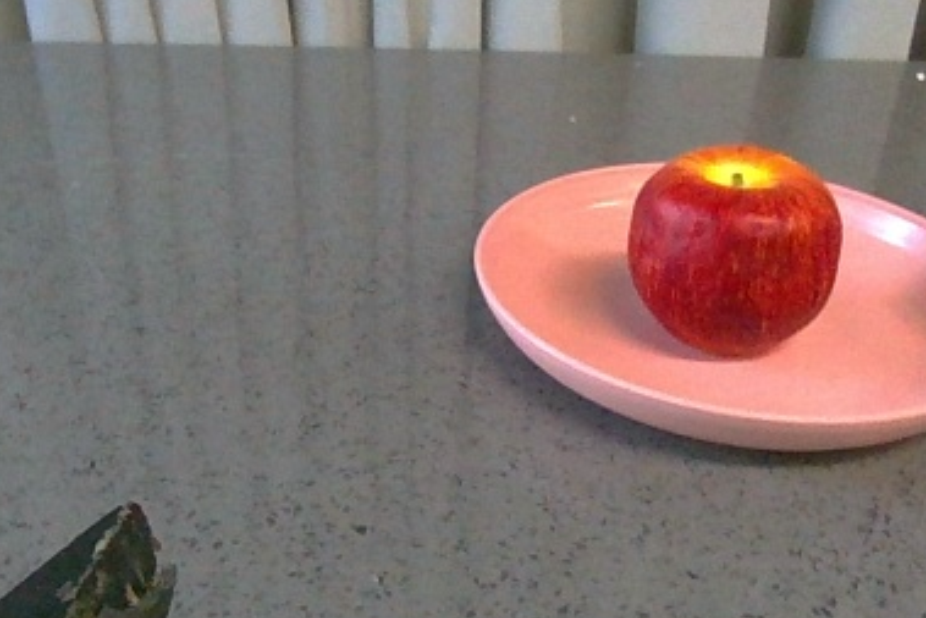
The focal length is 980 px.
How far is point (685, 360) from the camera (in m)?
0.343
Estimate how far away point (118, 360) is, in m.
0.347
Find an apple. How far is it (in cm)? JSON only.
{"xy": [736, 225], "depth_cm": 30.8}
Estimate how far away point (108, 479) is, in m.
0.290
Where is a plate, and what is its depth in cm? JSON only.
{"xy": [922, 328], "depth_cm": 36.0}
